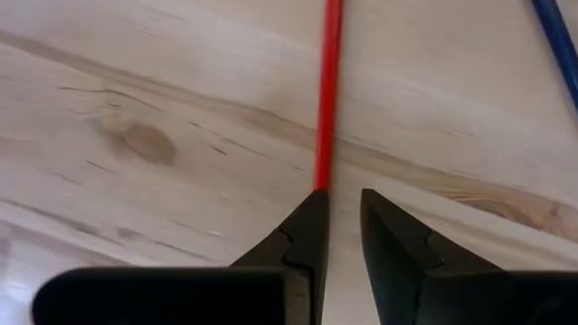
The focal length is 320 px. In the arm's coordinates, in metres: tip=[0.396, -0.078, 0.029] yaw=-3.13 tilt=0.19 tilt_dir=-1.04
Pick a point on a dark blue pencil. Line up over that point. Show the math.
Dark blue pencil: at (572, 73)
Where the gripper would land: (350, 174)
Offset right in the picture ≈ 0.090 m
Offset up in the picture ≈ 0.045 m
Picture right, in the arm's axes = (cos(yaw), sin(yaw)) = (cos(-3.13), sin(-3.13)) = (-1.000, -0.012)
Picture up, in the arm's axes = (-sin(yaw), cos(yaw)) = (0.012, -1.000)
Move = offset right * picture right + offset up * picture up = 0.090 * (-1.000, -0.012) + 0.045 * (0.012, -1.000) = (-0.089, -0.046) m
New position = tip + move = (0.396, -0.078) + (-0.089, -0.046) = (0.307, -0.124) m
Distance to move = sqrt((-0.089)^2 + (-0.046)^2) = 0.100 m
Lined up before the move (within 0.02 m)? 0.100 >= 0.02, so no
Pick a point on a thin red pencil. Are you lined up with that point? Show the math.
Thin red pencil: at (323, 155)
Where the gripper would land: (350, 174)
Offset right in the picture ≈ -0.013 m
Offset up in the picture ≈ 0.009 m
Picture right, in the arm's axes = (cos(yaw), sin(yaw)) = (cos(-3.13), sin(-3.13)) = (-1.000, -0.012)
Picture up, in the arm's axes = (-sin(yaw), cos(yaw)) = (0.012, -1.000)
Move = offset right * picture right + offset up * picture up = -0.013 * (-1.000, -0.012) + 0.009 * (0.012, -1.000) = (0.013, -0.009) m
New position = tip + move = (0.396, -0.078) + (0.013, -0.009) = (0.409, -0.087) m
Distance to move = sqrt(0.013^2 + (-0.009)^2) = 0.016 m
Lined up (within 0.02 m)? 0.016 < 0.02, so yes
